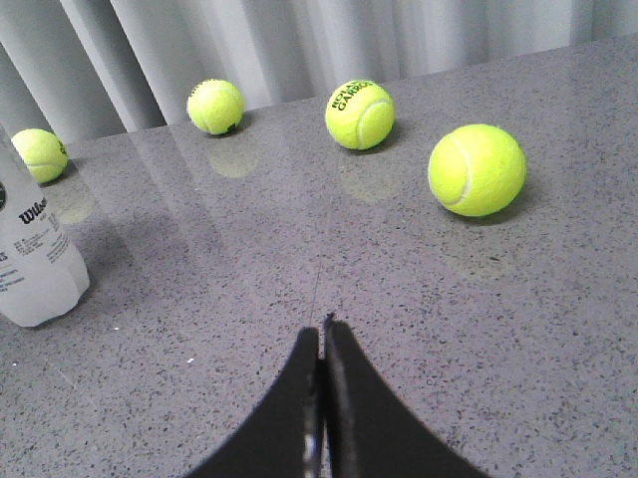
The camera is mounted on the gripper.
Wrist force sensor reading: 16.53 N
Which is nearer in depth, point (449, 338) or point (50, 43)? point (449, 338)
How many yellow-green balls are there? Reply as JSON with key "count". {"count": 4}
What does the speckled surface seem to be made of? Stone, such as granite
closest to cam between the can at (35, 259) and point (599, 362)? point (599, 362)
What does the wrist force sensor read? 16.53 N
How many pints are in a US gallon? 8 pints
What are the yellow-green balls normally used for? They are normally used for playing tennis.
